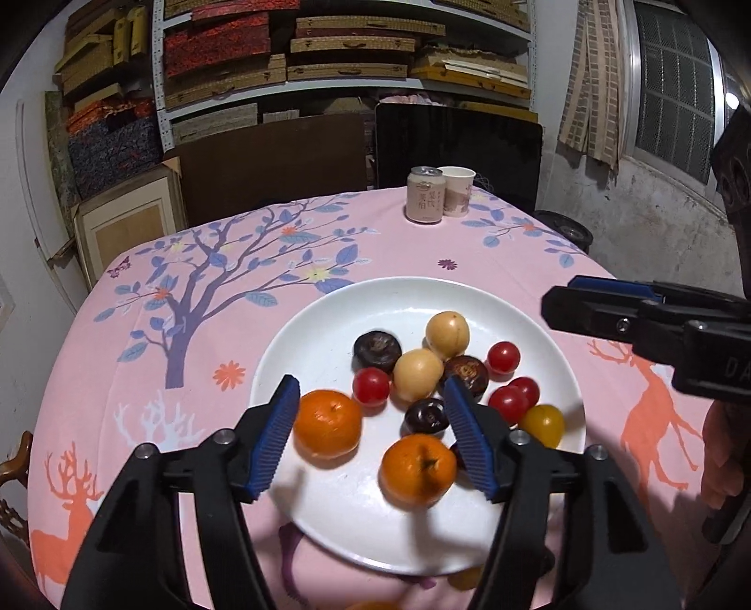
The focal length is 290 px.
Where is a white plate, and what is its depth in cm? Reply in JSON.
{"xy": [340, 507], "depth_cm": 15.1}
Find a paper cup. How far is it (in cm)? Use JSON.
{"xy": [460, 179], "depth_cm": 44.7}
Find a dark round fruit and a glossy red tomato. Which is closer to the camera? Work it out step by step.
Dark round fruit: pixel (376, 348), depth: about 22.9 cm
Glossy red tomato: pixel (371, 388), depth: about 19.6 cm
Compare the depths: 19.6 < 22.9
Closer: glossy red tomato
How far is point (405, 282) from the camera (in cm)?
29.0
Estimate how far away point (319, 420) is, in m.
0.163
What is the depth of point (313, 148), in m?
1.098
